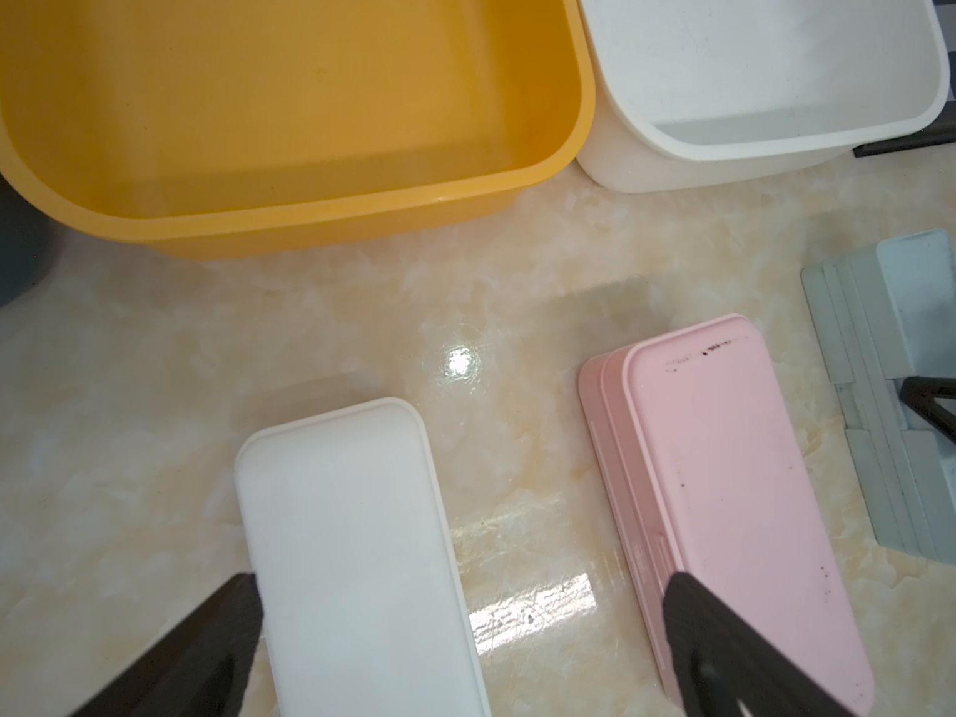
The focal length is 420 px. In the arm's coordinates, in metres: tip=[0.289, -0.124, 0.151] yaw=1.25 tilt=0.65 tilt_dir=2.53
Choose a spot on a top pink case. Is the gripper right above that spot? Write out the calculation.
Top pink case: pixel (692, 434)
Going straight down, the gripper lands at: (416, 509)
Error right in the picture ≈ 0.131 m
Error up in the picture ≈ 0.033 m
Picture right, in the arm's axes = (cos(yaw), sin(yaw)) = (cos(1.25), sin(1.25)) = (0.315, 0.949)
Picture up, in the arm's axes = (-sin(yaw), cos(yaw)) = (-0.949, 0.315)
Move = error right × picture right + error up × picture up = 0.131 × (0.315, 0.949) + 0.033 × (-0.949, 0.315) = (0.010, 0.135) m
Goal = tip + move = (0.289, -0.124) + (0.010, 0.135) = (0.299, 0.011) m
Length of the move = √(0.010² + 0.135²) = 0.135 m
Lined up (within 0.02 m)? 0.135 ≥ 0.02, so no
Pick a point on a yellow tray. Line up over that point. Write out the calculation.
Yellow tray: pixel (229, 126)
Going straight down, the gripper lands at: (416, 509)
Error right in the picture ≈ -0.103 m
Error up in the picture ≈ 0.189 m
Picture right, in the arm's axes = (cos(yaw), sin(yaw)) = (cos(1.25), sin(1.25)) = (0.315, 0.949)
Picture up, in the arm's axes = (-sin(yaw), cos(yaw)) = (-0.949, 0.315)
Move = error right × picture right + error up × picture up = -0.103 × (0.315, 0.949) + 0.189 × (-0.949, 0.315) = (-0.212, -0.038) m
Goal = tip + move = (0.289, -0.124) + (-0.212, -0.038) = (0.077, -0.162) m
Length of the move = √((-0.212)² + (-0.038)²) = 0.215 m
Lined up already (within 0.02 m)? 0.215 ≥ 0.02, so no
